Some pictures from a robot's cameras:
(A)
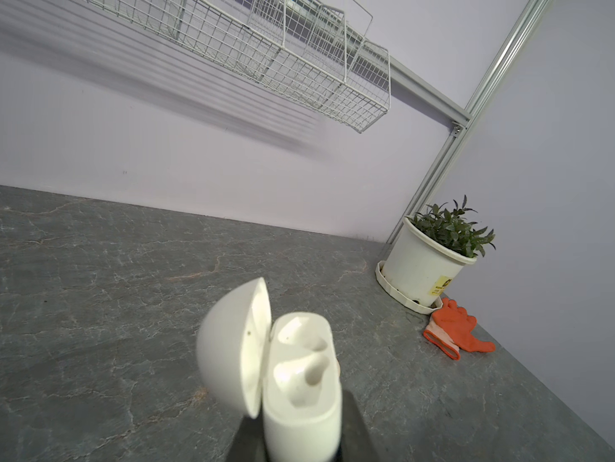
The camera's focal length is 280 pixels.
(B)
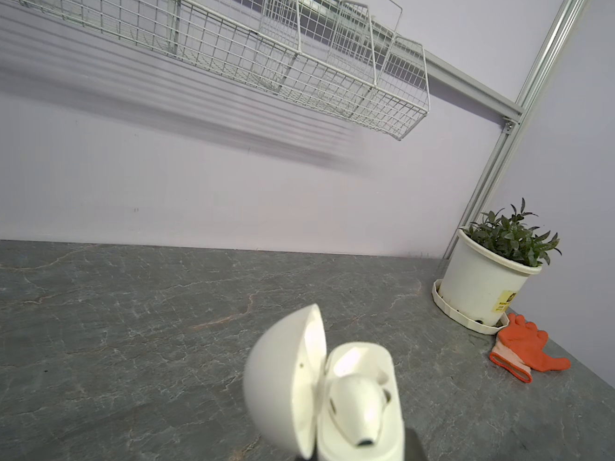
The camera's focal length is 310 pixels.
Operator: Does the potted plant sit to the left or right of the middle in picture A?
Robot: right
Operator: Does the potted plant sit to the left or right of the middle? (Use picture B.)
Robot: right
